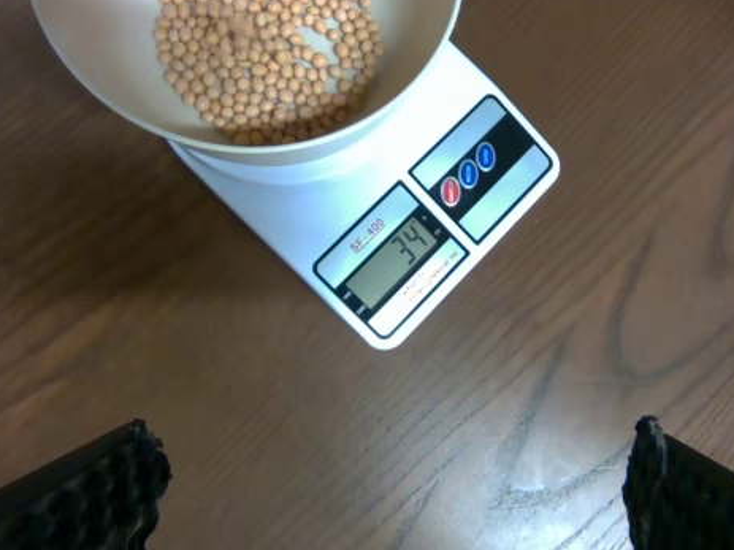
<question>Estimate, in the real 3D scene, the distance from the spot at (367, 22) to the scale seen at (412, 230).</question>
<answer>Roughly 10.9 centimeters.</answer>
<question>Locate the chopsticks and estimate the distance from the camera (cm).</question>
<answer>No chopsticks in view, so I can't say.</answer>
